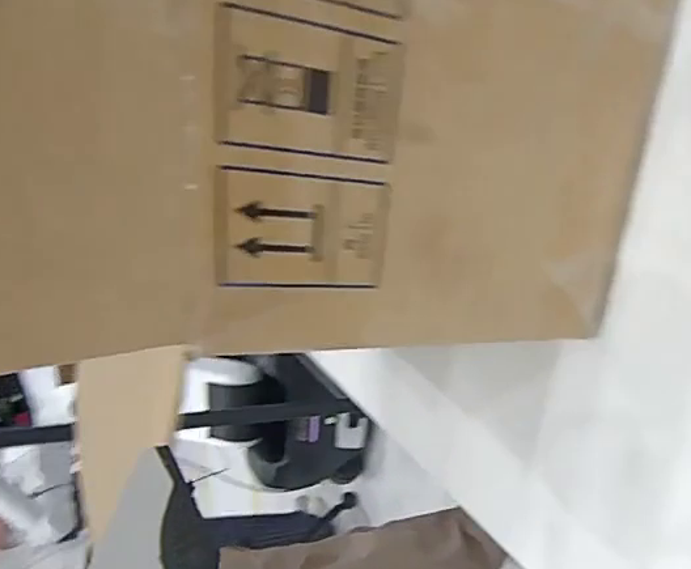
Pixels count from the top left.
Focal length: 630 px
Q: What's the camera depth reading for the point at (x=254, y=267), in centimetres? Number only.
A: 21.0
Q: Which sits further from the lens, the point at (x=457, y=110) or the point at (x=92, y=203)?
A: point at (x=457, y=110)
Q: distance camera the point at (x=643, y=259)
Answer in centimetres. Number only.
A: 24.5
